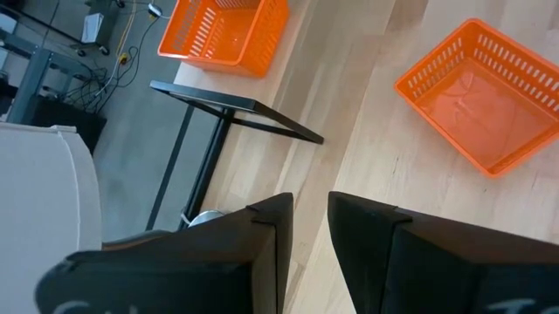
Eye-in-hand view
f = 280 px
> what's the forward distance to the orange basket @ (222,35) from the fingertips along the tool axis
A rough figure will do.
Roughly 32 centimeters.
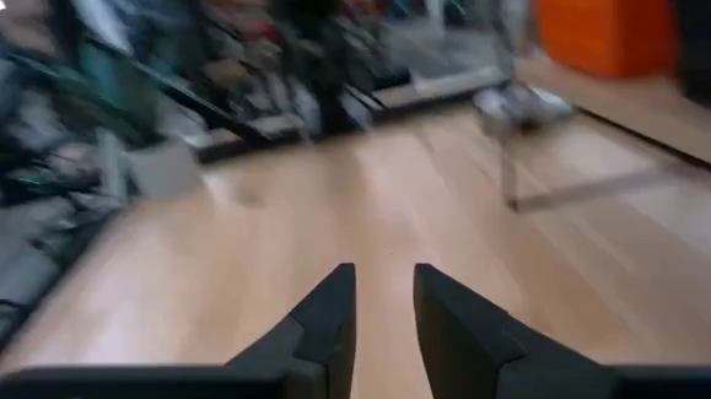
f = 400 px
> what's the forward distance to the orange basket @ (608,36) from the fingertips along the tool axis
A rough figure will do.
Roughly 17 centimeters.
